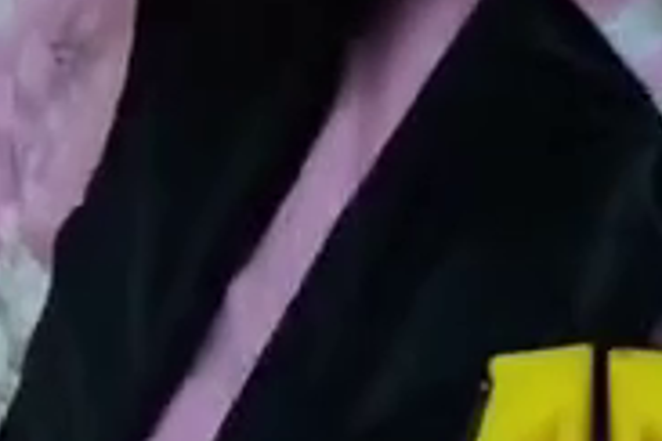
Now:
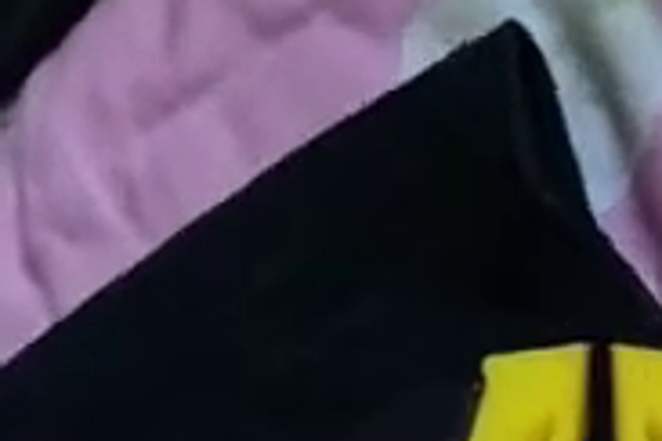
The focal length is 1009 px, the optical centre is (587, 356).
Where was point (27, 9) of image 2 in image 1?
[216, 217]
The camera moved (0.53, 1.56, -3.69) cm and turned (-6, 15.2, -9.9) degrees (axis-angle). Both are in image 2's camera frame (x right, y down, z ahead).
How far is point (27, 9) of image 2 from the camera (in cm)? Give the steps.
In image 1: (216, 217)
Lens distortion: too large to triangulate
Depth by eye ≈ 29.6 cm
